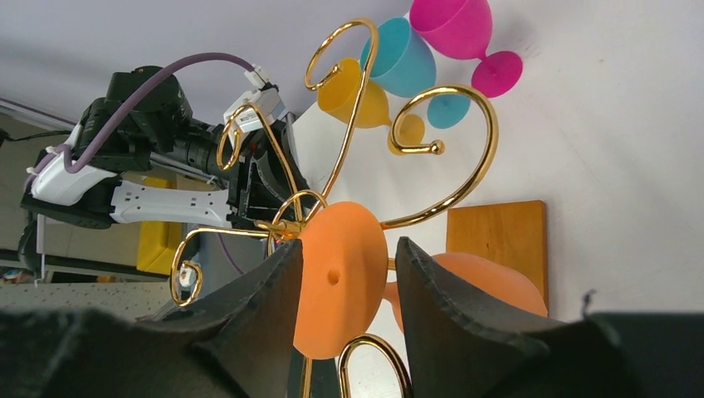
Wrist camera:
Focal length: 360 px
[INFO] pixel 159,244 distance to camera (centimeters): 239.9
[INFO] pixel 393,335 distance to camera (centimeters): 51.8
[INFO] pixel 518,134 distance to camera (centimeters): 47.5
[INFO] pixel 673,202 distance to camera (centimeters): 34.8
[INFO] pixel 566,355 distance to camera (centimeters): 3.8
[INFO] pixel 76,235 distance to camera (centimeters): 240.5
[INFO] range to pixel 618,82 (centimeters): 40.9
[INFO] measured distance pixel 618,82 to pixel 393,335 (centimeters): 42.8
